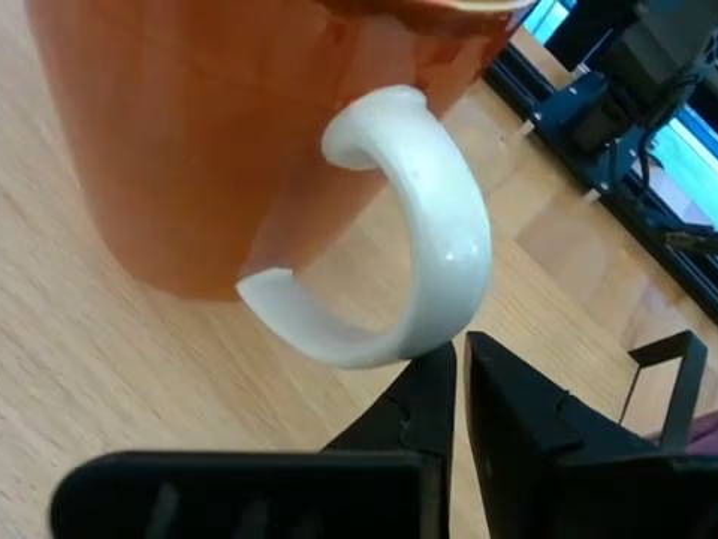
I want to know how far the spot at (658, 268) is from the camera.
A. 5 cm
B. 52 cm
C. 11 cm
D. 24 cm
B
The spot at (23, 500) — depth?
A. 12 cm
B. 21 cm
A
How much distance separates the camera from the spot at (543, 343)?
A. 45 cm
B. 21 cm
B
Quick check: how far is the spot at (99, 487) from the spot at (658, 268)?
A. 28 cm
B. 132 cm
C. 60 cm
C
